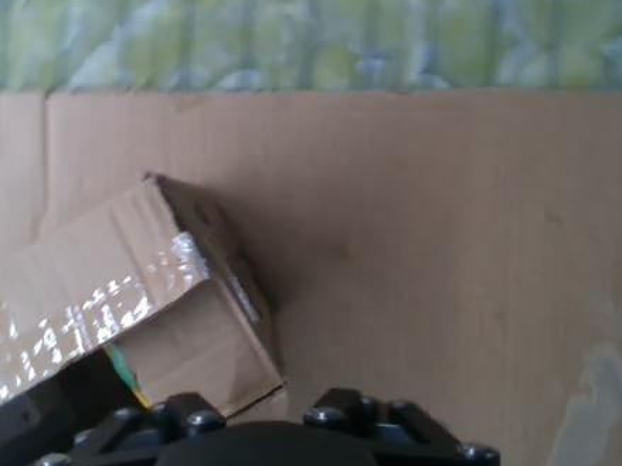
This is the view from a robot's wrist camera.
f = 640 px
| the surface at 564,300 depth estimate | 406 millimetres. |
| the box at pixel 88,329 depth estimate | 238 millimetres. |
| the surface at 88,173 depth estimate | 390 millimetres. |
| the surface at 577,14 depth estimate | 408 millimetres. |
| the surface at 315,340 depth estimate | 401 millimetres. |
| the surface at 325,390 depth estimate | 401 millimetres. |
